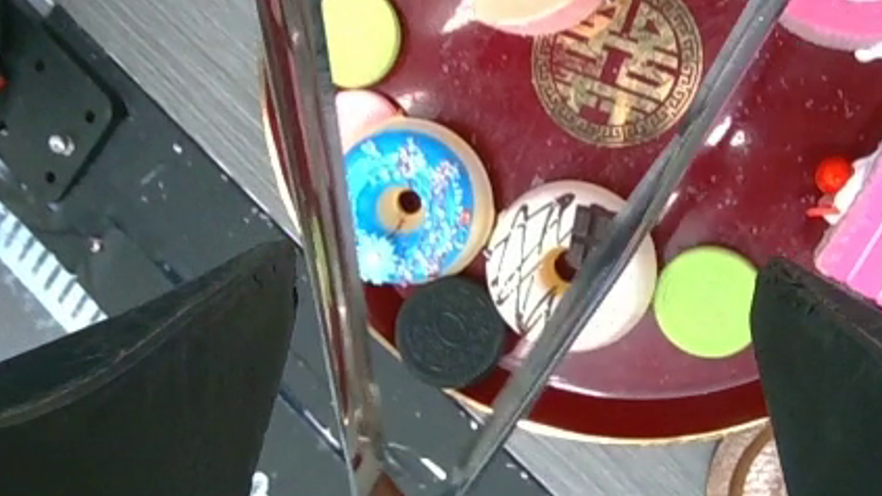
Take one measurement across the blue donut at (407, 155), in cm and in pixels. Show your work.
Real size: about 6.4 cm
Edge pixels: (407, 121), (431, 280)
Size in pixels = sqrt((431 - 407)^2 + (280 - 121)^2) = 161 px
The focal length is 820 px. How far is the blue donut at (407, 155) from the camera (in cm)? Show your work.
Depth = focal length * real size / size in pixels = 820 * 6.4 / 161 = 32.6 cm
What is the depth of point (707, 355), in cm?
32.0
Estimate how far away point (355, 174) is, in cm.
32.4
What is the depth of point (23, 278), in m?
0.42
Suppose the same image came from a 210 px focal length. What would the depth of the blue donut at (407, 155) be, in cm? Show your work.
Depth = focal length * real size / size in pixels = 210 * 6.4 / 161 = 8.3 cm
